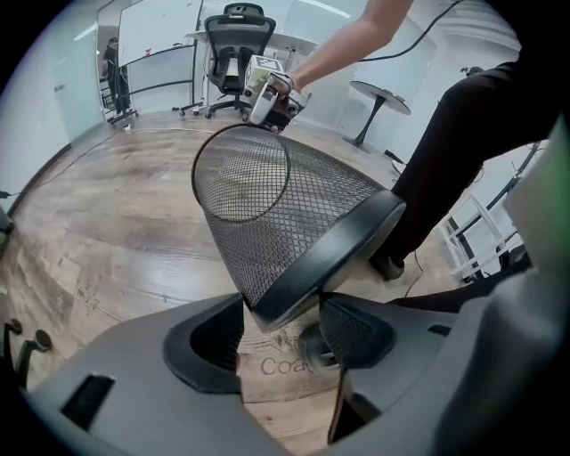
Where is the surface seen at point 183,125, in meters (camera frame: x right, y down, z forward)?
(-0.836, -0.875, 0.812)

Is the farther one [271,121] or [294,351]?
[271,121]

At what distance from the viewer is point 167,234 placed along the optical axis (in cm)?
29.5

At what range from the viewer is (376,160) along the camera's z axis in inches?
51.36

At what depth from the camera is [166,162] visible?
0.469 m

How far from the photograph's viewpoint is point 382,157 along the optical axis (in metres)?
1.606

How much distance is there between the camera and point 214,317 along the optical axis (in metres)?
0.052

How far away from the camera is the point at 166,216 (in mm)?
322

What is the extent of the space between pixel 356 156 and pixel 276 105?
1.246m

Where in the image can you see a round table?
(378, 93)

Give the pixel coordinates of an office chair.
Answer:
[234,35]

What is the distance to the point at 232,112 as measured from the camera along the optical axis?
1.150 m

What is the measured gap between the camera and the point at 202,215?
1.171 ft

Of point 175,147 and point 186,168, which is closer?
point 186,168

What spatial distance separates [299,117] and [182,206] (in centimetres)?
199.5

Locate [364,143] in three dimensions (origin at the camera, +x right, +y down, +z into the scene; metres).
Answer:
(1.353, -1.385, 1.782)

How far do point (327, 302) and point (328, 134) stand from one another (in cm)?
183.0

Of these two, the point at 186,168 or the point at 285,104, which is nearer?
the point at 285,104

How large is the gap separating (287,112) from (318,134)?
51.53 inches
